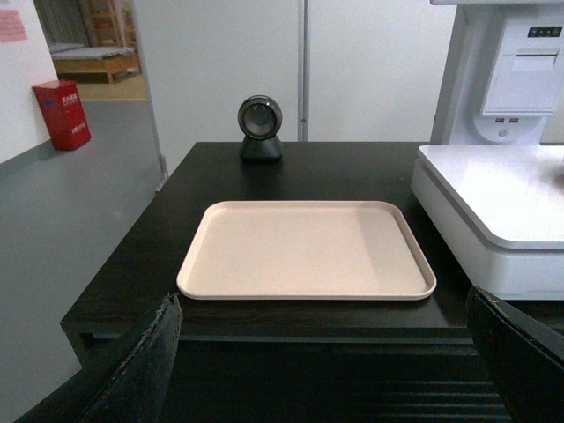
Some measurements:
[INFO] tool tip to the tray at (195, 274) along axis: 27.4 cm
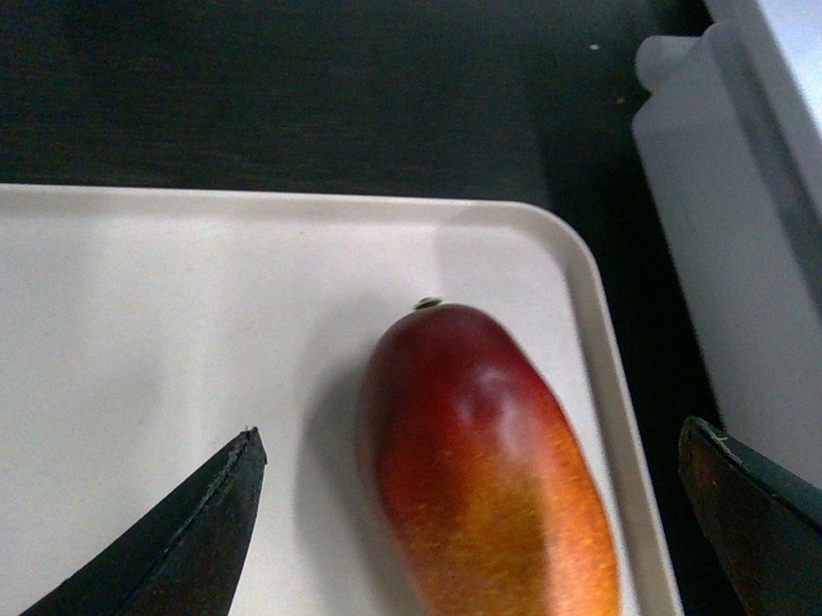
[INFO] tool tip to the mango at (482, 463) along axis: 1.5 cm
